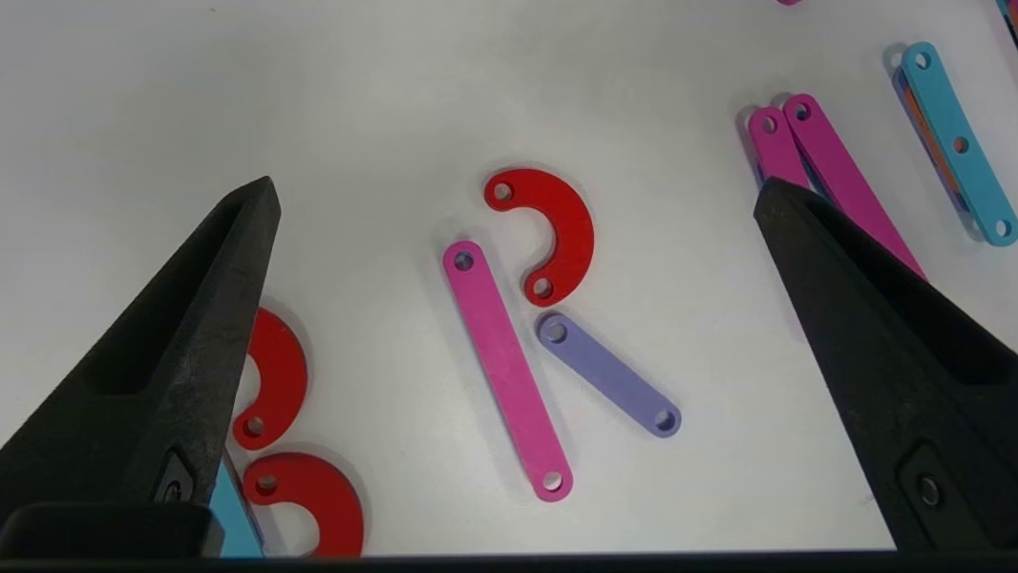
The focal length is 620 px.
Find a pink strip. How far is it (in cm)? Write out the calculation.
Location: (474, 287)
Edges: (455, 243), (559, 499)
Size in pixels = √((559 - 455)² + (499 - 243)²) = 276 px
Physical size ≈ 13.2 cm
Depth = focal length × physical size / size in pixels = 620 × 13.2 / 276 = 29.7 cm
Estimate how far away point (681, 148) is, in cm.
31.9
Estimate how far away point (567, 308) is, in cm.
30.8
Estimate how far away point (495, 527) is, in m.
0.299
